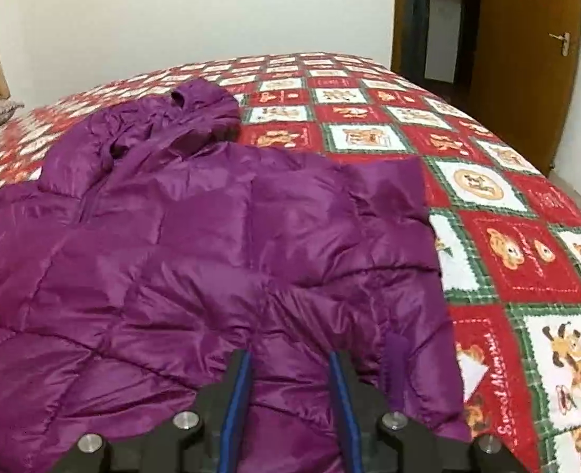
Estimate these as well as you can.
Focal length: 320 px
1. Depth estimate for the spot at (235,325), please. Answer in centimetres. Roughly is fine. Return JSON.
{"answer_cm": 12}
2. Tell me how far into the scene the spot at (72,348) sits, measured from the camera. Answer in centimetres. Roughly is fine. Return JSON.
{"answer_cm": 11}
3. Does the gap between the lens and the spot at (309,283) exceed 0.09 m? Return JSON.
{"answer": true}
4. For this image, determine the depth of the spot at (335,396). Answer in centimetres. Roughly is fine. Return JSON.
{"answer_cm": 9}
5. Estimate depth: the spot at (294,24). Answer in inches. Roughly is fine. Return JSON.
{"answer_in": 65}
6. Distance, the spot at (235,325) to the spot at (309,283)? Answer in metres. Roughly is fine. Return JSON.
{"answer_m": 0.04}
